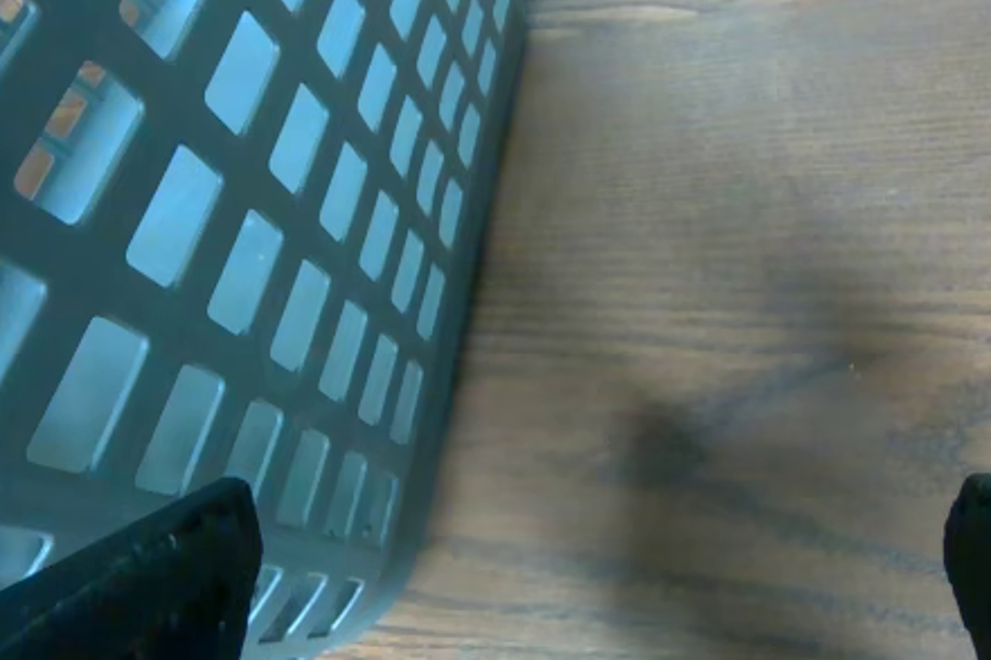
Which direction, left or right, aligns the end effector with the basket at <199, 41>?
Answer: Left.
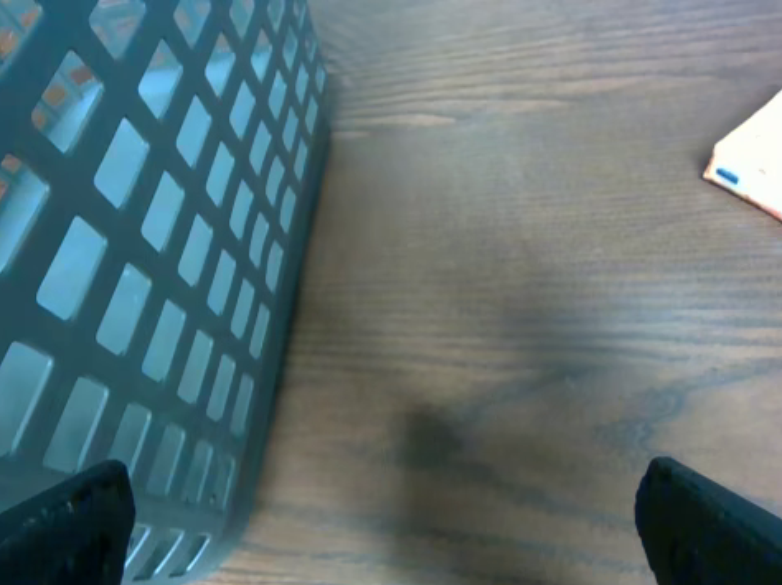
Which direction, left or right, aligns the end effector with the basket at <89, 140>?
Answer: Left.
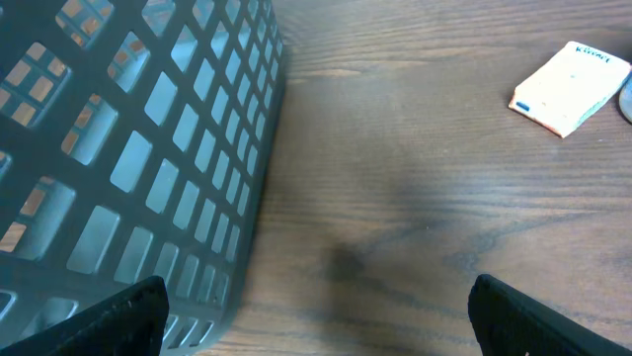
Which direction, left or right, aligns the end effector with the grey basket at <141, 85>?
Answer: Left.
